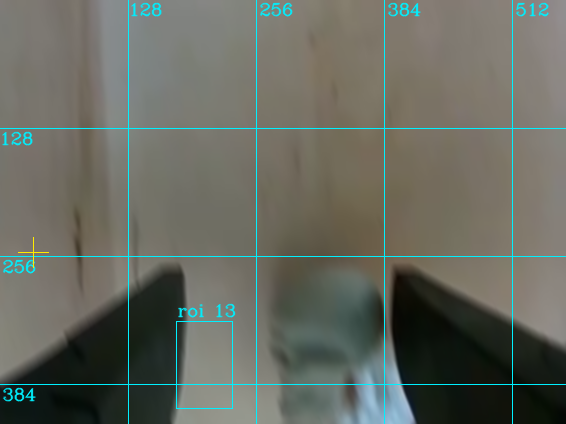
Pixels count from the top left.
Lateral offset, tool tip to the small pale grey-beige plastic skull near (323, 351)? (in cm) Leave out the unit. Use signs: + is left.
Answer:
-0.4
